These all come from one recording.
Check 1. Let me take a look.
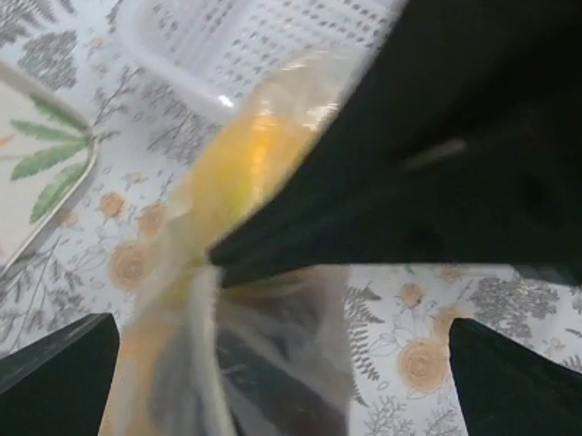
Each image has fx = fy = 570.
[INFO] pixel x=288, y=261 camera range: 14.2cm
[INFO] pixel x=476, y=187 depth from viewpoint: 9.3cm
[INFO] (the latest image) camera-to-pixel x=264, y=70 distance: 52.1cm
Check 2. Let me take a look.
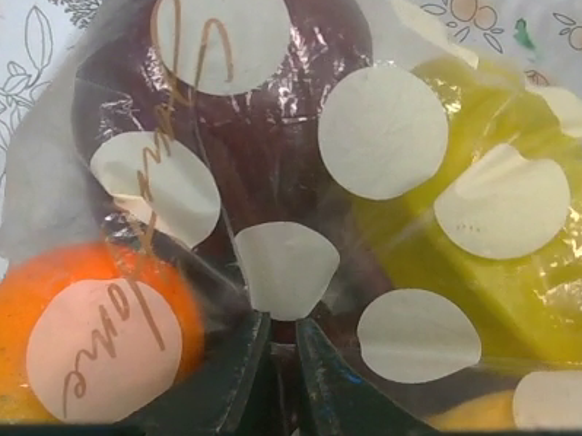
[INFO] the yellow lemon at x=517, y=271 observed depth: 13.9cm
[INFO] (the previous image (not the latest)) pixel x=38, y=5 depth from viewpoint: 52.1cm
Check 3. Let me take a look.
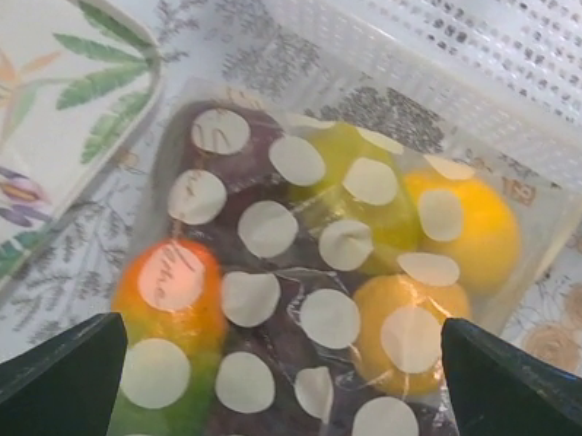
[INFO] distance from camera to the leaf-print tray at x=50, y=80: 37.3cm
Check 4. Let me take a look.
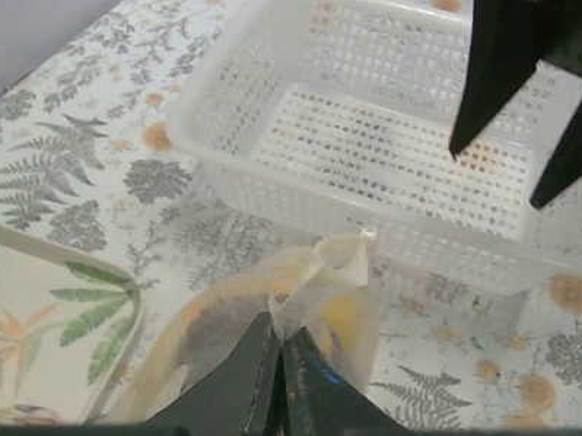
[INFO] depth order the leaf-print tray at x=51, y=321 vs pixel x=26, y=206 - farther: pixel x=26, y=206
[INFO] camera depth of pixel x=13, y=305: 44.6cm
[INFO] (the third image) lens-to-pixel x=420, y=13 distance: 42.1cm
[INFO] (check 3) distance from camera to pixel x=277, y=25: 40.9cm
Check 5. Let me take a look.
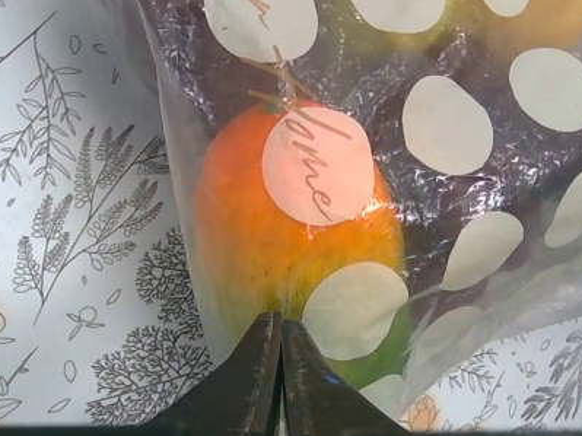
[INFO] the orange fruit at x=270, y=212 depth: 13.1cm
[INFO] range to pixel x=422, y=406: 26.1cm
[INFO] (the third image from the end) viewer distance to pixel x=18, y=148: 35.8cm
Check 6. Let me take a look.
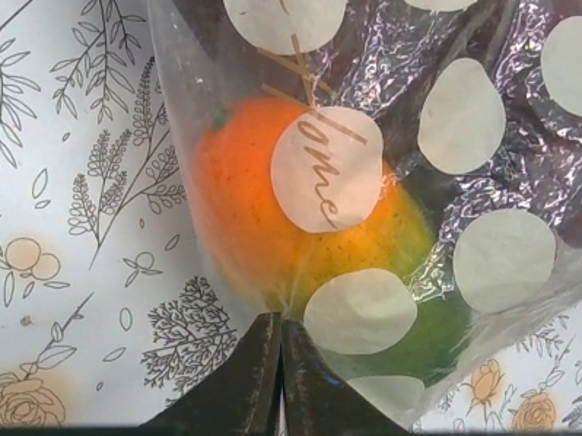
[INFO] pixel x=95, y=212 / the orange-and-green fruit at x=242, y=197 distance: 6.5cm
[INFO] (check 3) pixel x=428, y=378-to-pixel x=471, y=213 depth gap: 5.6cm
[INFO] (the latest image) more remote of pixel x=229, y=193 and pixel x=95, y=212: pixel x=95, y=212
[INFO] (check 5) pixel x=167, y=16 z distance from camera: 13.4cm
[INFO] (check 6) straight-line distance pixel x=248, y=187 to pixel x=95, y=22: 8.3cm
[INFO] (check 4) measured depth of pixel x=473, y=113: 33.3cm
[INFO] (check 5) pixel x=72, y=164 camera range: 19.8cm
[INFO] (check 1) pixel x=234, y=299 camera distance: 16.5cm
